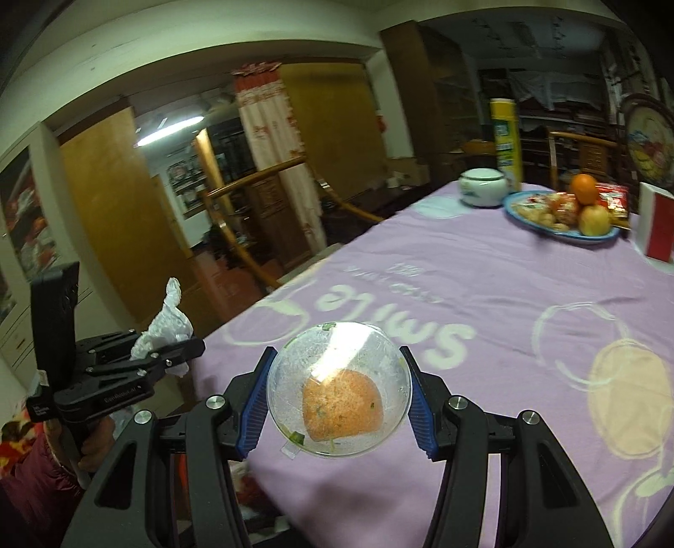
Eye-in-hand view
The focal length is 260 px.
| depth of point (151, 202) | 123.3 centimeters |
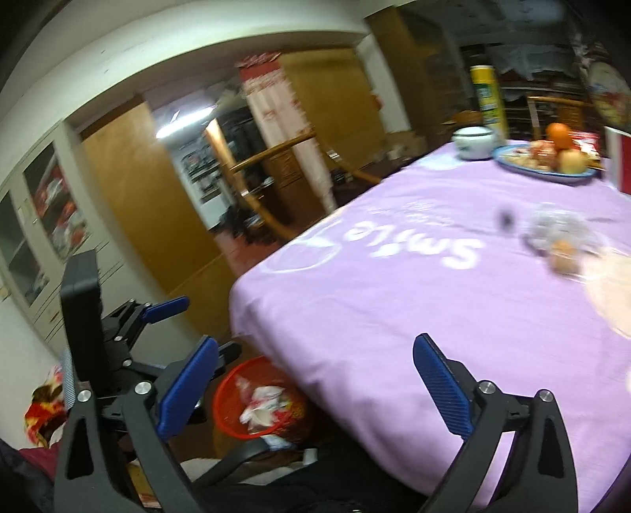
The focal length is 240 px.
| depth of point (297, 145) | 176.0 centimeters |
